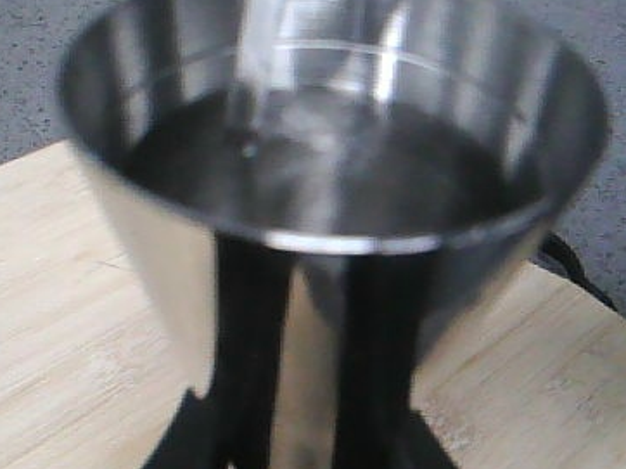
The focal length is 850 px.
Query: What is the distance between the camera and the spot at <434, 321>, in inches?
Result: About 3.0 inches.
Query: Which lies at a shorter distance from the camera: the spot at <182, 70> or the spot at <113, 244>?
Result: The spot at <182, 70>.
Query: Range to the spot at <130, 7>, in inches?
Result: About 3.8 inches.
Query: Is the spot at <417, 386> farther from the camera than the spot at <163, 215>?
Result: Yes.
Query: How far is the spot at <355, 99> from where the picture was taken, in inches?
Result: About 4.5 inches.
Query: Checking: how far is the spot at <130, 7> from the spot at <182, 70>, in inches?
Result: About 0.4 inches.
